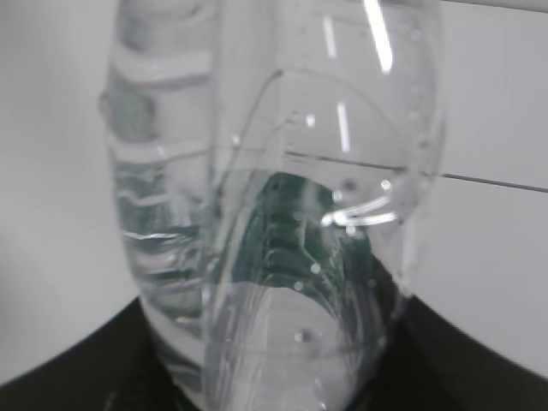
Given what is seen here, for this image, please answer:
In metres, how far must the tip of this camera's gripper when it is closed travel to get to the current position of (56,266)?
0.208

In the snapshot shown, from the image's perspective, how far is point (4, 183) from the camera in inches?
8.57

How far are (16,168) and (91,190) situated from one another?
8.0cm

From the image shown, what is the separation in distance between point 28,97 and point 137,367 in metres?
0.207

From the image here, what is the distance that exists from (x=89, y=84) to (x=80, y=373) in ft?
0.856

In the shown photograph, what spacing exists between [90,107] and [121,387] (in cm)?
26.5

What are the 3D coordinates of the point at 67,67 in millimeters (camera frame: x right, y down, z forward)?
(-128, -75, 259)

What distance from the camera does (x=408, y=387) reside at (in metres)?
0.073

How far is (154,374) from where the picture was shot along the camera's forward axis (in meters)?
0.079

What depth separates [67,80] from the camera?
0.855ft

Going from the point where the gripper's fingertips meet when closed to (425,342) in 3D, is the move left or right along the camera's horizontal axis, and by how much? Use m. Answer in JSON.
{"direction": "right", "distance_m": 0.027}

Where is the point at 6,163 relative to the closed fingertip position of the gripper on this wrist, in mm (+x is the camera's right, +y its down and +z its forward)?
(-137, -39, 96)

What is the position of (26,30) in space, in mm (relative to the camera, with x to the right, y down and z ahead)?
(-129, -83, 219)

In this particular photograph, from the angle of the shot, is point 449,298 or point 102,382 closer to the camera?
point 102,382

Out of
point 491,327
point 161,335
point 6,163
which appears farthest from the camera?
point 491,327

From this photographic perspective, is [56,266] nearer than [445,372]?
No

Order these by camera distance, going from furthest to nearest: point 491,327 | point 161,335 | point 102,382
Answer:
1. point 491,327
2. point 161,335
3. point 102,382

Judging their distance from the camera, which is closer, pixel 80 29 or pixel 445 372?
pixel 445 372

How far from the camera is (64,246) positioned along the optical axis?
0.279 metres

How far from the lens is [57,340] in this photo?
28.4 cm

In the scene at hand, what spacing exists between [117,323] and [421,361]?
0.056 metres

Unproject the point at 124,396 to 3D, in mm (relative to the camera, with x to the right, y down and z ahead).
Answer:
(-23, 31, 64)

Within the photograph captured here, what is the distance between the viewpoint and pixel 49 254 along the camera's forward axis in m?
0.263

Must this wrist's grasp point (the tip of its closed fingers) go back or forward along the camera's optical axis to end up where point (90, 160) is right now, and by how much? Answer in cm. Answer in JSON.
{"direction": "forward", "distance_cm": 17.7}

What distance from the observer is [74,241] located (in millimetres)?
290

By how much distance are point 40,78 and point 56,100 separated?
2.0 cm

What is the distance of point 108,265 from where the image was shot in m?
0.347
